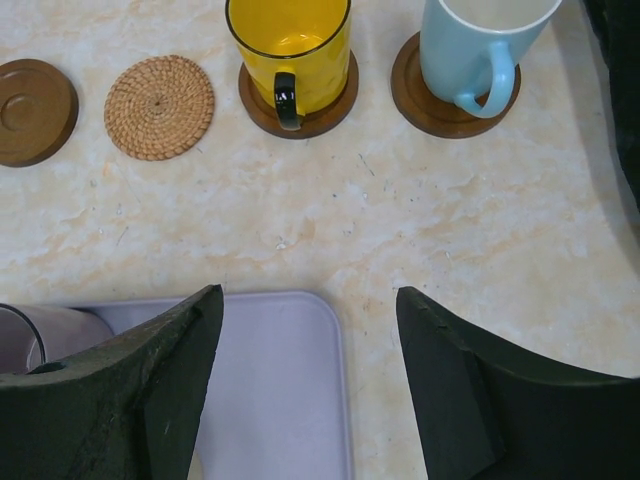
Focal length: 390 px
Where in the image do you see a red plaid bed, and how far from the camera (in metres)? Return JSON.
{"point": null, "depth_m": null}

Locate a dark coaster and estimate the distance from the camera (metres). Return JSON.
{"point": [335, 109], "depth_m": 0.341}

